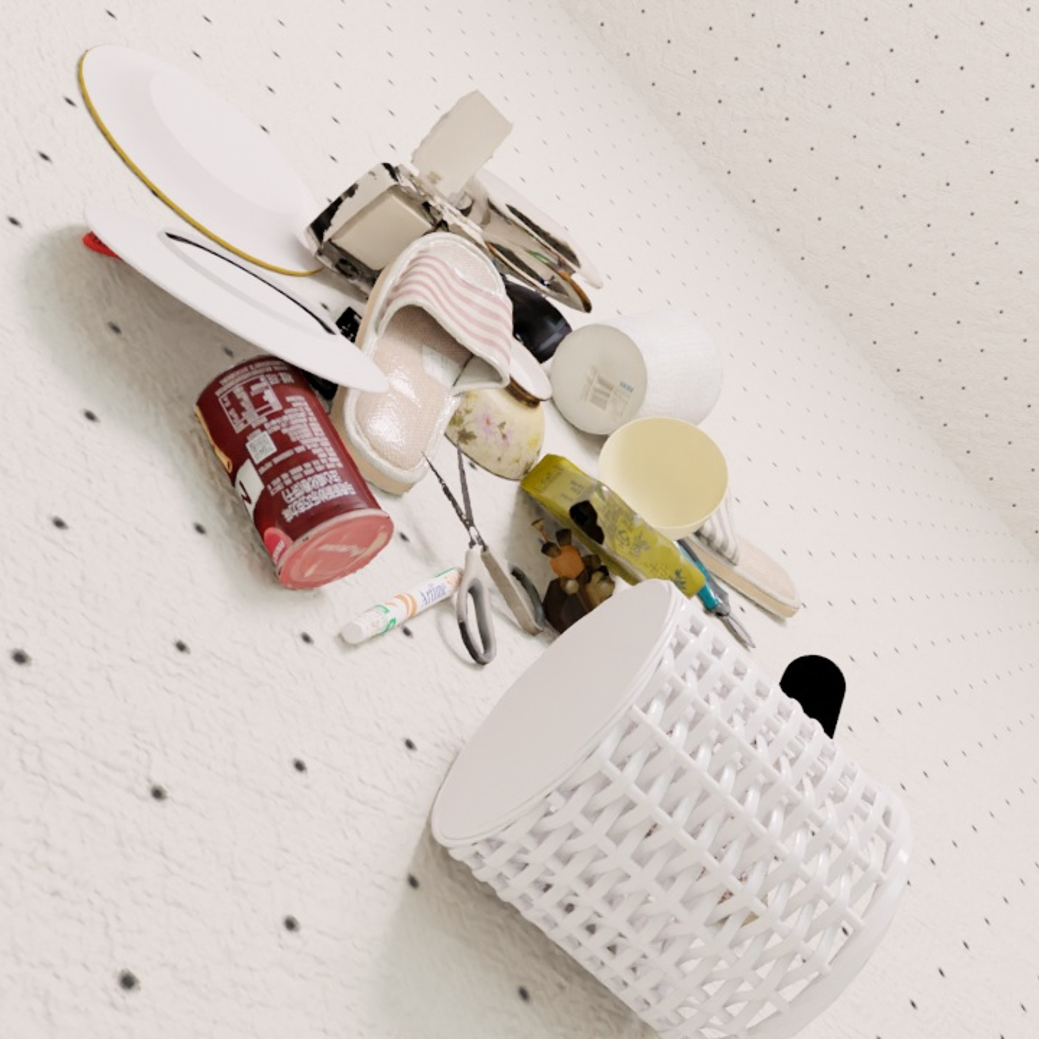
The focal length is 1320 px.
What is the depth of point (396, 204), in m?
1.028
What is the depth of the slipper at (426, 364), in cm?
97.7
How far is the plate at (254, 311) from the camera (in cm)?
82.7
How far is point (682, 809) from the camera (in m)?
0.894
